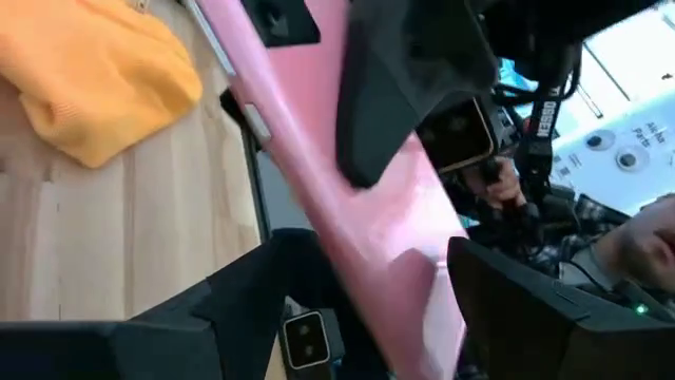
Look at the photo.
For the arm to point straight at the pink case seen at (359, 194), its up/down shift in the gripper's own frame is 2 centimetres up.
